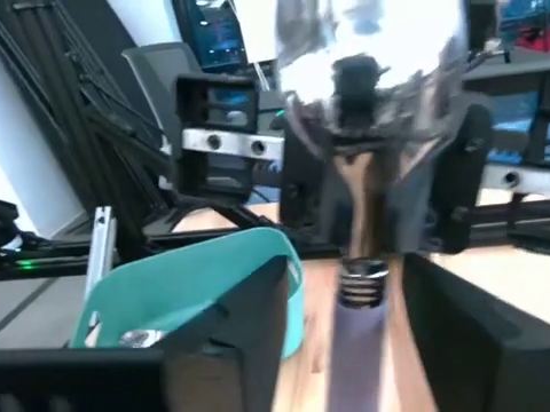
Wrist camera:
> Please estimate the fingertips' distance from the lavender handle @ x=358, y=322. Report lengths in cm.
Estimated at 1.6 cm.
